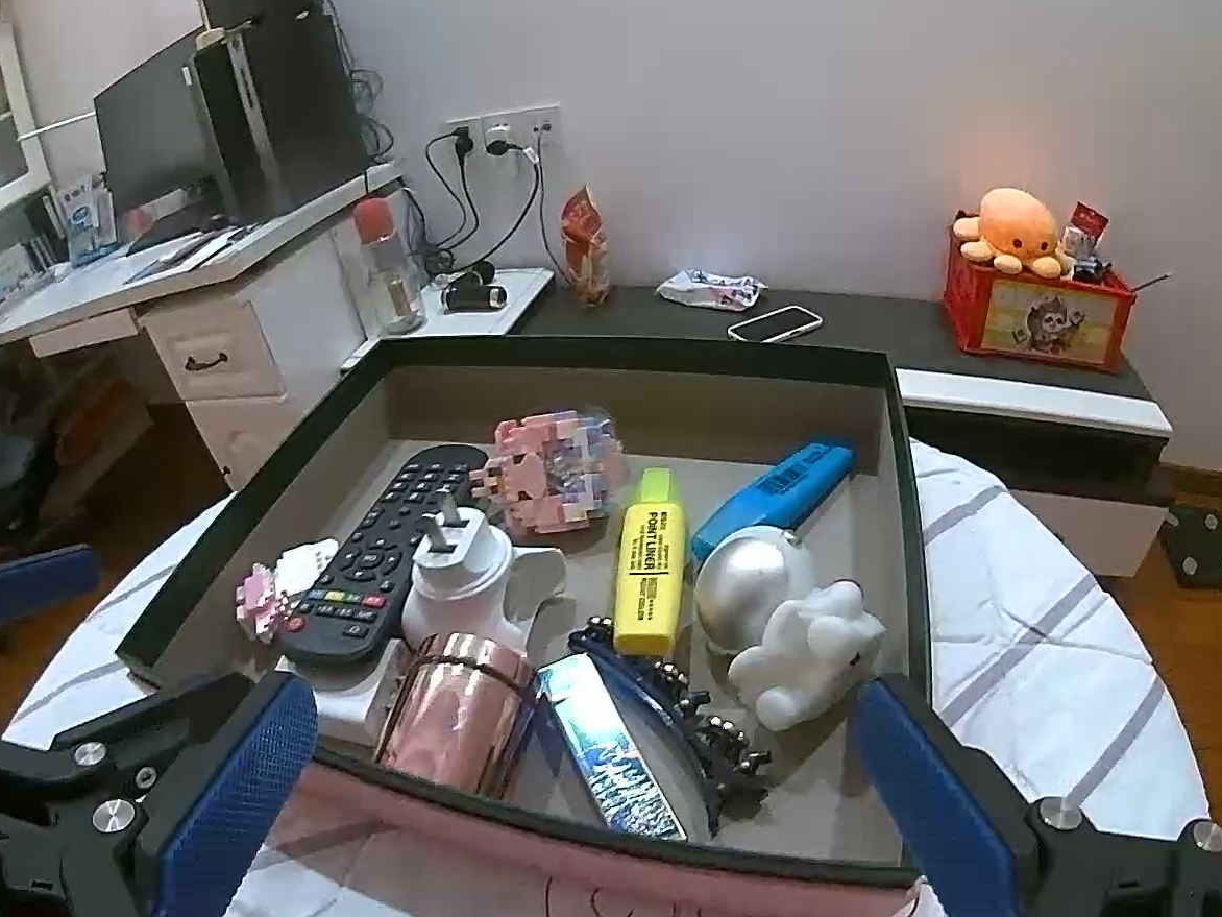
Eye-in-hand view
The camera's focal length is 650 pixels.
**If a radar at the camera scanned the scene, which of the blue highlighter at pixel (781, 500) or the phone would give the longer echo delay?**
The phone

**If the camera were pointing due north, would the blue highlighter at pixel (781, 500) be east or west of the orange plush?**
West

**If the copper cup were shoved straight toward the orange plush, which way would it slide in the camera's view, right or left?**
Right

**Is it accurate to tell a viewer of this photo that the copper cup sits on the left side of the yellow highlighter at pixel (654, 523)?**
Yes

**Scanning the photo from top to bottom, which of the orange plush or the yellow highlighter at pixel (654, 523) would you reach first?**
The orange plush

